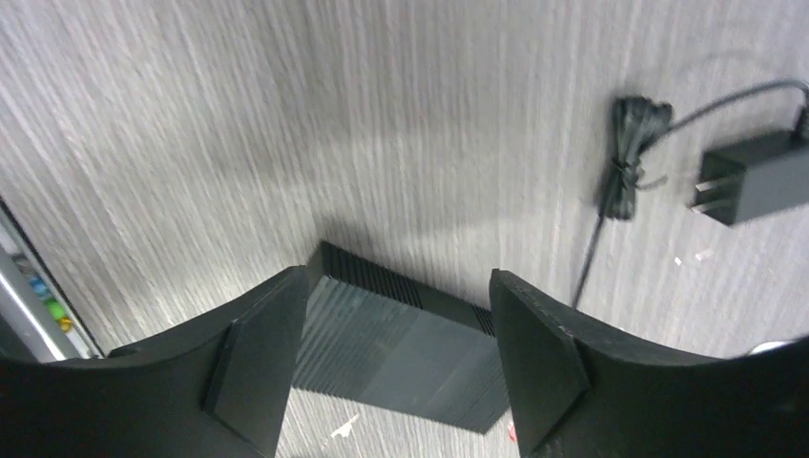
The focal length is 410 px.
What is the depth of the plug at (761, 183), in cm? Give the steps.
True size ≈ 3.9 cm
Edge pixels: (742, 141), (774, 211)
Apparent size = √((774 − 742)² + (211 − 141)²) = 77 px
Depth = focal length × true size / apparent size = 410 × 3.9 / 77 = 20.8 cm
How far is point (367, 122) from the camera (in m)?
0.17
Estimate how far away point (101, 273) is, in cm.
17.7
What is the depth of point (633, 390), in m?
0.06
